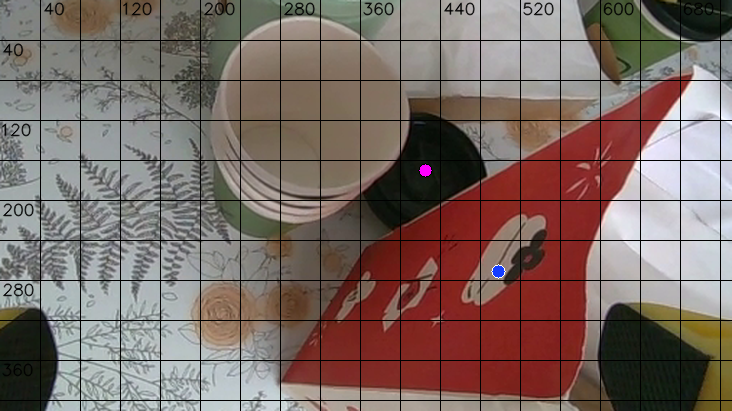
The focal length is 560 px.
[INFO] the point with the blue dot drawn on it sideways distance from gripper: right by 0.058 m
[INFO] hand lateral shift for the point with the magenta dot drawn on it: right by 0.078 m
